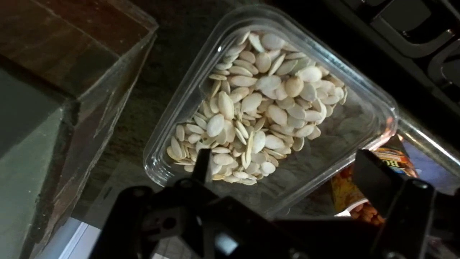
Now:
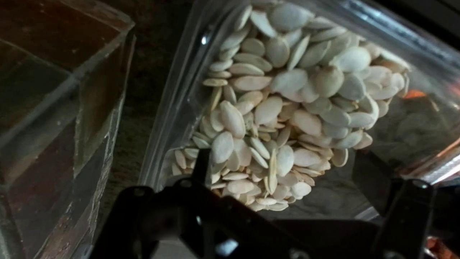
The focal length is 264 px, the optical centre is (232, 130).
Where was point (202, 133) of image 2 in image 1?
[201, 114]
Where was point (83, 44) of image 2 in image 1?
[126, 37]
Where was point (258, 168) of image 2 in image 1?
[239, 144]
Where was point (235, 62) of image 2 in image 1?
[234, 65]
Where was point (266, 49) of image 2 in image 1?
[256, 59]
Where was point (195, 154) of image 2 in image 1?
[193, 129]
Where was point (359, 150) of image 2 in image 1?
[312, 140]
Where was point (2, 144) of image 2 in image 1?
[84, 96]
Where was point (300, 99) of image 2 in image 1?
[274, 97]
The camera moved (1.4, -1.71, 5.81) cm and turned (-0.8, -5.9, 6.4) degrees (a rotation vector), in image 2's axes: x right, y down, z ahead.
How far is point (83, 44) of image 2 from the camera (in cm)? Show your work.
Same point in image 1: (126, 37)
Lens distortion: small
Without the rotation = (126, 37) rotated by (0.8, 5.9, -6.4) degrees = (147, 47)
Disparity in x = 147 - 83 = 64 px
Pixels from centre = 147 - 232 = -85 px
Depth = (focal length * move right - pixels from centre * move ahead) / disparity = (264 * 1.4 - (-85) * 5.81) / 64 = (369.6 - (-493.85)) / 64 = 863.45 / 64 = 13.5 cm
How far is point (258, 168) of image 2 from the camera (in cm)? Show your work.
Same point in image 1: (239, 144)
Lens distortion: small
Without the rotation = (239, 144) rotated by (0.8, 5.9, -6.4) degrees = (268, 138)
Disparity in y = 138 - 168 = -30 px
Pixels from centre = 138 - 130 = 8 px
Depth = (focal length * move down - pixels from centre * move ahead) / disparity = (264 * (-1.71) - 8 * 5.81) / (-30) = (-451.44 - 46.48) / (-30) = -497.92 / (-30) = 16.6 cm
